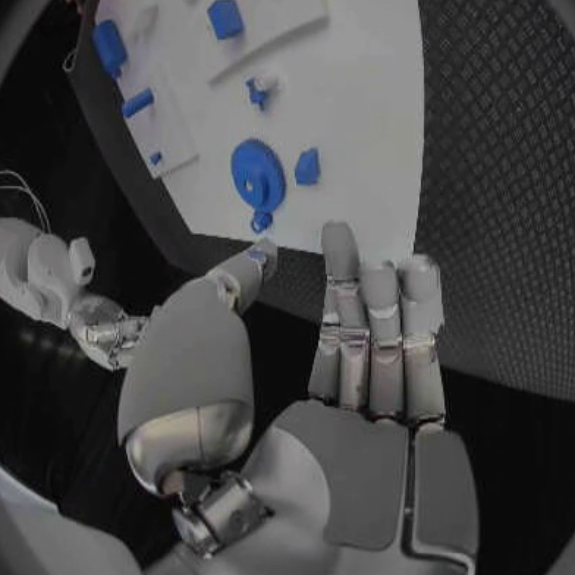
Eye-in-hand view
Assess if the disc seen at (257, 170) is at a larger distance from the camera than point (459, 159).
yes
Compute the norm of the vector from point (371, 192) to the disc seen at (257, 170). (in meters)
0.10 meters
Does point (345, 99) lie farther from the camera than point (273, 132)?
no
Please report the distance between the lens and point (302, 247). (in meters)
0.23 meters
Range to point (321, 157)? (in meters)
0.14 meters
How far does point (385, 229) lie from the point of view of this shot? (in meters)
0.16 meters
